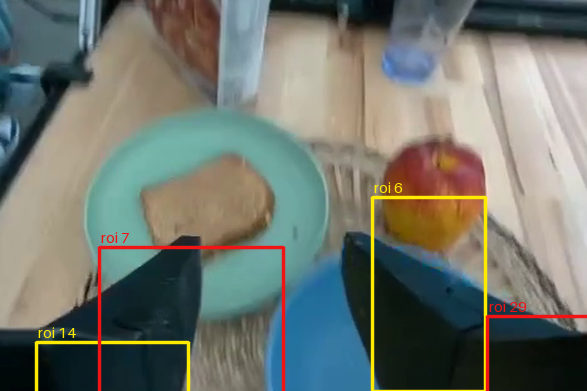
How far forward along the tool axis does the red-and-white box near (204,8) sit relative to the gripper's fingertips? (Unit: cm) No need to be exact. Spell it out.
twenty-nine centimetres
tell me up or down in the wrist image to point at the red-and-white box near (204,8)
up
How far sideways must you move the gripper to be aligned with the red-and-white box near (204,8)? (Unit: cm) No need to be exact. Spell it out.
left four centimetres
